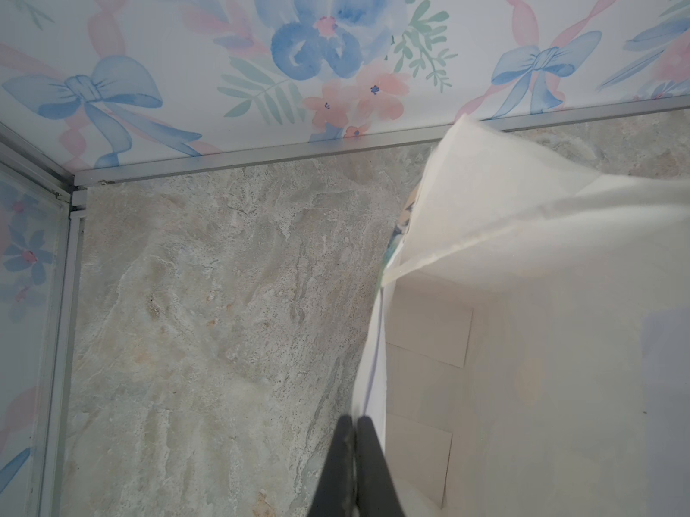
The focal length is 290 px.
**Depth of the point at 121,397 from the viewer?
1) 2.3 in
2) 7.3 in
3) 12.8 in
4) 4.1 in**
3)

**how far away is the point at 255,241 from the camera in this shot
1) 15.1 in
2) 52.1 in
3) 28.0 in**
1)

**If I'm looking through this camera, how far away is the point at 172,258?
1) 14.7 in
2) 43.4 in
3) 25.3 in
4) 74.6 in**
1)

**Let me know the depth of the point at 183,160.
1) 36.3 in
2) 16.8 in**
2)

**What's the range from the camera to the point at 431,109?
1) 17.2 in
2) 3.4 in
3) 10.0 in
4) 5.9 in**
1)

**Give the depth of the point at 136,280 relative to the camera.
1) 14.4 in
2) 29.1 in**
1)

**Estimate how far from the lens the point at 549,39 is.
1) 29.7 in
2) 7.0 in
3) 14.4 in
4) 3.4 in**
3)

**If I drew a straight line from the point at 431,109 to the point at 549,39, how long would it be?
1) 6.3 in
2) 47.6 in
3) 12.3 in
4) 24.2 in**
1)

